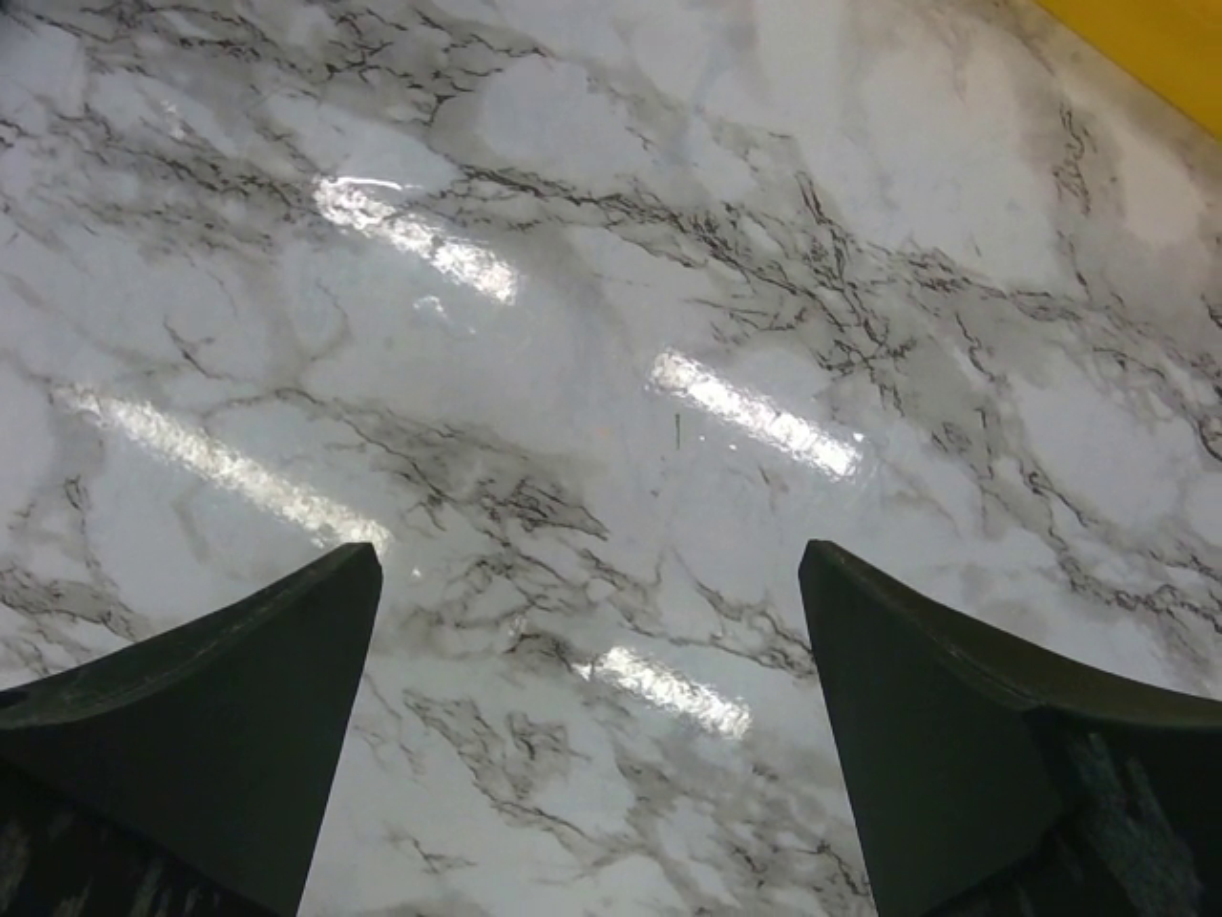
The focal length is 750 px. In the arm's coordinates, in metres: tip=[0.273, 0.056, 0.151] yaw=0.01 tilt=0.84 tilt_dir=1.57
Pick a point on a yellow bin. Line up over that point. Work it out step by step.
Yellow bin: at (1165, 39)
Going straight down, the gripper lands at: (594, 503)
Offset right in the picture ≈ 0.197 m
Offset up in the picture ≈ 0.159 m
Picture right, in the arm's axes = (cos(yaw), sin(yaw)) = (cos(0.01), sin(0.01)) = (1.000, 0.010)
Picture up, in the arm's axes = (-sin(yaw), cos(yaw)) = (-0.010, 1.000)
Move = offset right * picture right + offset up * picture up = 0.197 * (1.000, 0.010) + 0.159 * (-0.010, 1.000) = (0.195, 0.161) m
Goal = tip + move = (0.273, 0.056) + (0.195, 0.161) = (0.468, 0.217) m
Distance to move = sqrt(0.195^2 + 0.161^2) = 0.253 m
Lined up already (within 0.02 m)? 0.253 >= 0.02, so no
